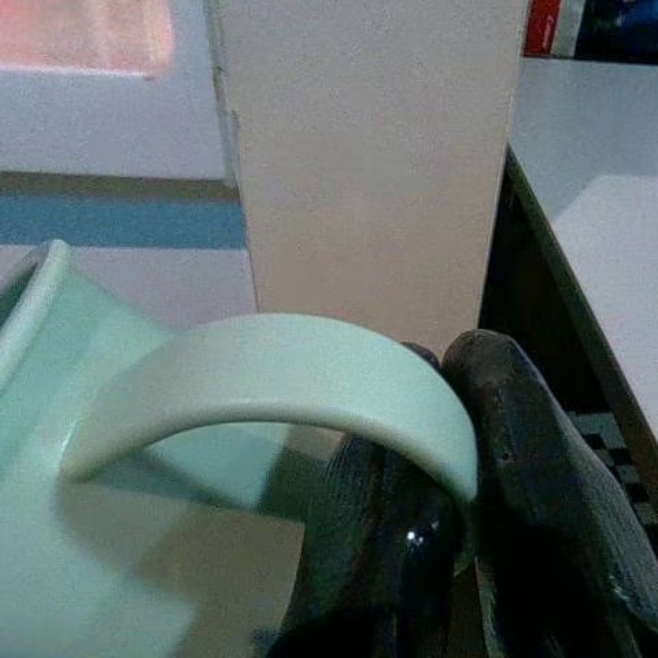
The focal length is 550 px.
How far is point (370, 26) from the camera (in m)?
0.181
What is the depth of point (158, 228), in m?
0.230
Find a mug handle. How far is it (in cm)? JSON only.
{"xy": [270, 366], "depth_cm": 6.1}
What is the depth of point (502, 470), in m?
0.061
